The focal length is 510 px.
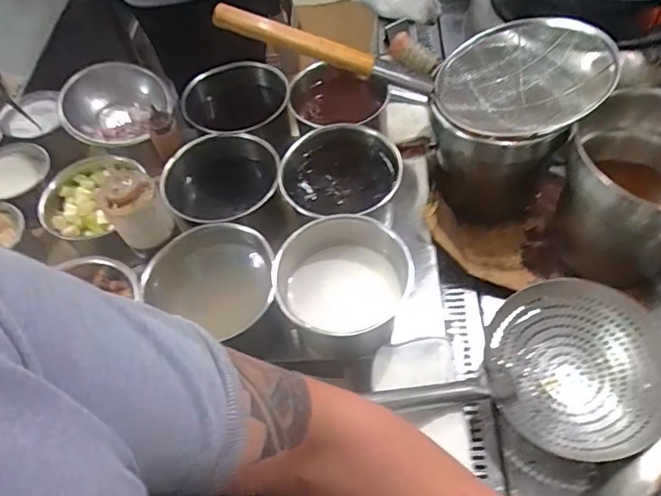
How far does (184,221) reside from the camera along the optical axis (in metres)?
0.733

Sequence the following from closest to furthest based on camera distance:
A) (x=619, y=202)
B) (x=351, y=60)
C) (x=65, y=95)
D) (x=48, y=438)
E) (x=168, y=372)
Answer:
(x=48, y=438), (x=168, y=372), (x=619, y=202), (x=351, y=60), (x=65, y=95)

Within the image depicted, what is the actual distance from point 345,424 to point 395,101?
29.22 inches

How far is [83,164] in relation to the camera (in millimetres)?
805

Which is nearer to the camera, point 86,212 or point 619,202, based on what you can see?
point 619,202

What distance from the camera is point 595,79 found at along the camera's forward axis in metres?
0.711

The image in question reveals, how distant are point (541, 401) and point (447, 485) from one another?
16.51 inches

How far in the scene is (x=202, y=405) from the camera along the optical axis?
0.840ft

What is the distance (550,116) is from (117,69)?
27.17 inches

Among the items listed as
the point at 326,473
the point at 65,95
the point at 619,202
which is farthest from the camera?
the point at 65,95

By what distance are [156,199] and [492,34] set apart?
56.8 cm

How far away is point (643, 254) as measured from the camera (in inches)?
27.39

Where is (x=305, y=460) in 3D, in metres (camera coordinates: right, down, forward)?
(-0.015, 0.133, 0.322)

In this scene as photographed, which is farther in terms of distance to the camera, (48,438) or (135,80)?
(135,80)

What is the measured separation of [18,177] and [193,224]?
0.346 metres

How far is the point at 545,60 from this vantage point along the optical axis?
80.3cm

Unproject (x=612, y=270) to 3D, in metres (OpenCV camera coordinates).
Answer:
(0.433, 0.035, 0.764)

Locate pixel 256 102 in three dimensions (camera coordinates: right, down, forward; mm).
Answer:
(-137, -271, 961)

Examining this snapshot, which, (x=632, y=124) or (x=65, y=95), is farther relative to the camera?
(x=65, y=95)

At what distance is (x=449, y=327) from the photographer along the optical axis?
80.0cm

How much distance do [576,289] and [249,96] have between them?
25.50 inches

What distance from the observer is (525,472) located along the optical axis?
671mm

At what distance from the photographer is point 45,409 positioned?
0.605 ft
